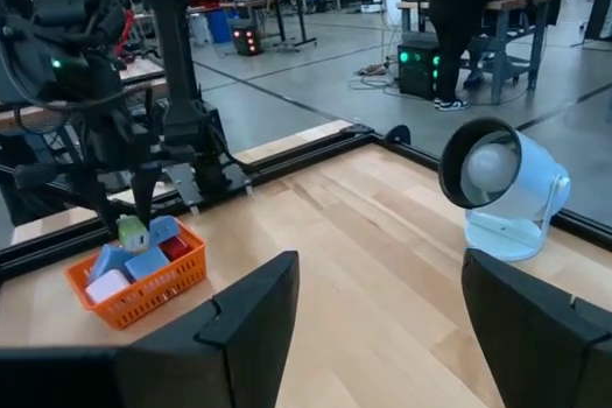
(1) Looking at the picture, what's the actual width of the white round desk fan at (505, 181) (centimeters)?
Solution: 15.0 centimeters
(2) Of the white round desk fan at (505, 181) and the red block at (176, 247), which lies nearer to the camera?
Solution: The white round desk fan
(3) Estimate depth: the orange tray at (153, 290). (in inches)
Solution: 19.0 inches
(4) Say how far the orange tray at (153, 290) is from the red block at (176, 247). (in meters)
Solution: 0.071 meters
